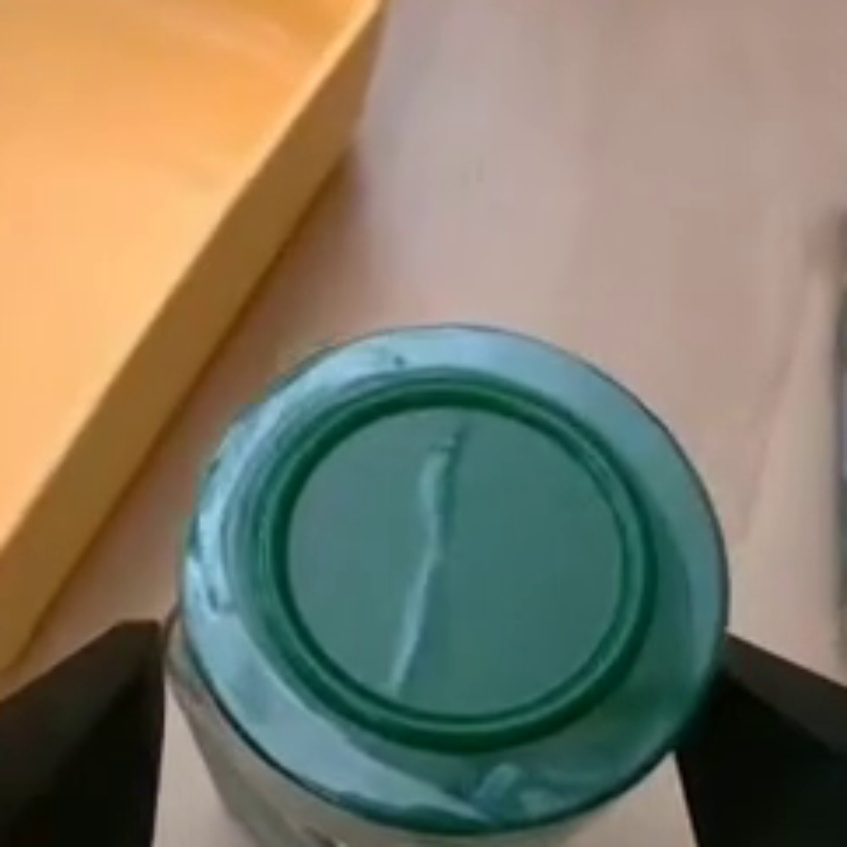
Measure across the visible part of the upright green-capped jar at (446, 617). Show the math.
Actual span ≈ 4.1 cm
Opposite edges: (271, 392), (597, 812)
Span in the image = √((597 - 271)² + (812 - 392)²) = 532 px
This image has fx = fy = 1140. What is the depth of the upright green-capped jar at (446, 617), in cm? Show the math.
Distance from the camera = focal length · actual span / span in the image = 1140 · 4.1 / 532 = 8.8 cm
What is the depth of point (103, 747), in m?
0.08
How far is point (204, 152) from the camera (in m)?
0.25
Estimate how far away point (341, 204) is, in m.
0.25
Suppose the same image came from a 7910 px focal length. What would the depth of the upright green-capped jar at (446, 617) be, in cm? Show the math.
Distance from the camera = focal length · actual span / span in the image = 7910 · 4.1 / 532 = 61.0 cm
